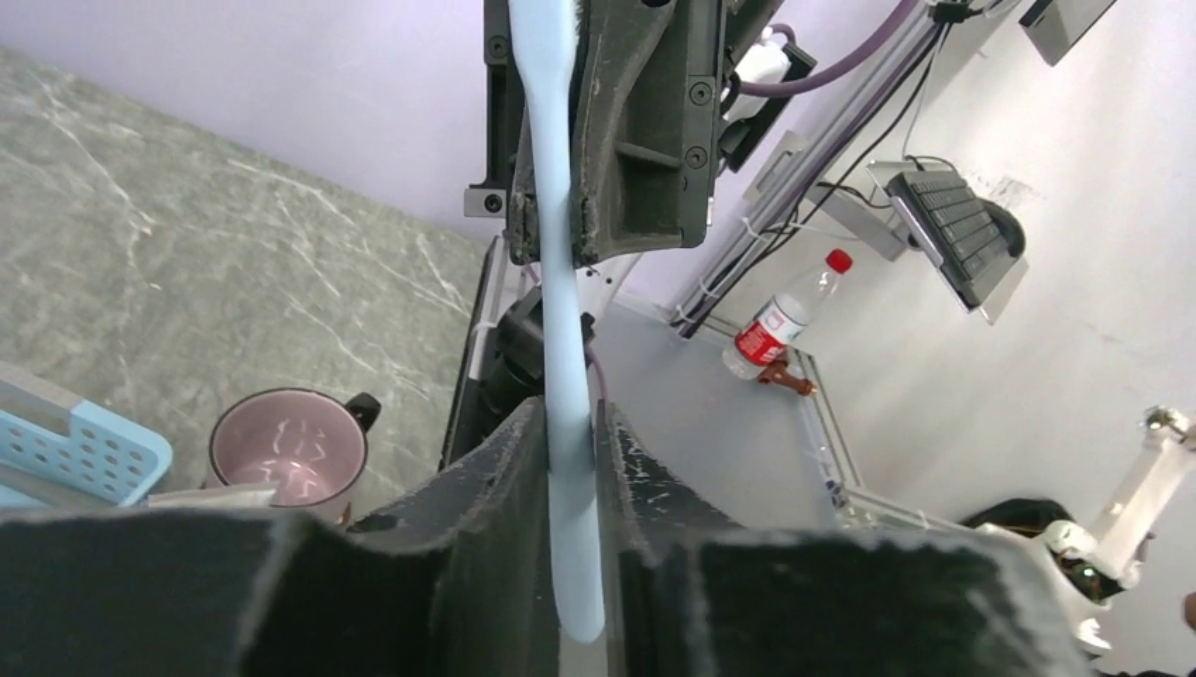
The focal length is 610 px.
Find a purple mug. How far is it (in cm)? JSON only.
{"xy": [288, 436], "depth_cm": 41.7}
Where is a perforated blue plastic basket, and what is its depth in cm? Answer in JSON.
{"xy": [110, 459], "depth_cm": 37.2}
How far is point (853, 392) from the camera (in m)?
1.384
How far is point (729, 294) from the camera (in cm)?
91.8
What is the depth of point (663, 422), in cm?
74.0
